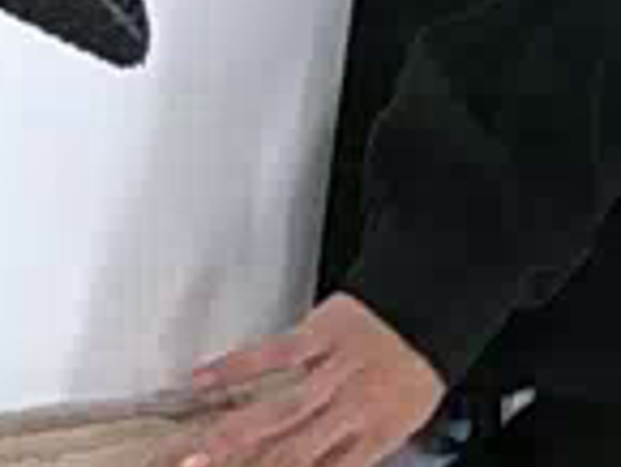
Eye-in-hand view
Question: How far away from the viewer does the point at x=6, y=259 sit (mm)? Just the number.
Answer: 354

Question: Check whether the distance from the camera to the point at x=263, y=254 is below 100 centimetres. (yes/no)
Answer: yes

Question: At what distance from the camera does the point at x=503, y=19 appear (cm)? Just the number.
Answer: 52.2

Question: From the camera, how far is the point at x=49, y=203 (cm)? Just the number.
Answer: 37.3

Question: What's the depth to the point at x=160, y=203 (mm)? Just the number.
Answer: 442

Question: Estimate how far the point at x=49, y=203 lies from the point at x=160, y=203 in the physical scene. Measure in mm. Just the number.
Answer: 75

